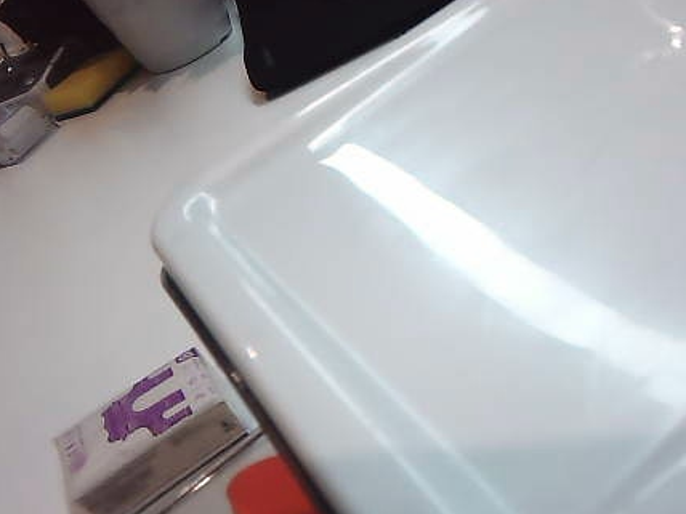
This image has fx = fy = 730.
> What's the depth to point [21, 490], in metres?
0.384 m.
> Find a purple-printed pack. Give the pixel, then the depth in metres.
[146, 436], 0.318 m
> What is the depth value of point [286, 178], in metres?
0.148 m.
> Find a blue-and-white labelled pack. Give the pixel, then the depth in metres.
Not visible.
